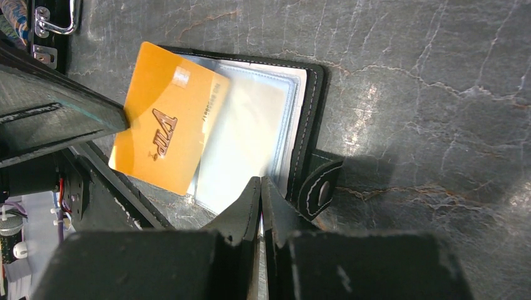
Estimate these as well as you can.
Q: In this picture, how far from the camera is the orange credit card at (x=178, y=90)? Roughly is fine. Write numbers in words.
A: One hundred fifty-nine millimetres
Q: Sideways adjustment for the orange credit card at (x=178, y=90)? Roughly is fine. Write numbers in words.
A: Fifty millimetres to the left
